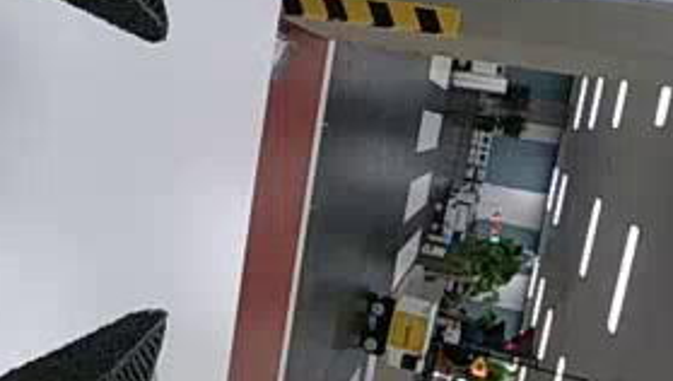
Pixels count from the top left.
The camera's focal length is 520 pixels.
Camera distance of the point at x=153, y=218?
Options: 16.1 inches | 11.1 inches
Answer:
16.1 inches
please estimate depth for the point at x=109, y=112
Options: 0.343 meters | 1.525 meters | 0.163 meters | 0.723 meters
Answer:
0.343 meters
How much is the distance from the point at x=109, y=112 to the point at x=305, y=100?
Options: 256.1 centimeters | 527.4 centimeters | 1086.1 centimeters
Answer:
256.1 centimeters
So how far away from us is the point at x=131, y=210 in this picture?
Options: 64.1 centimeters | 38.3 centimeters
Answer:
38.3 centimeters
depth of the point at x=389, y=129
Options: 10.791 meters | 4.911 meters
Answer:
4.911 meters
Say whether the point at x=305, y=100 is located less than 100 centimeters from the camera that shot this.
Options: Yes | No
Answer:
No
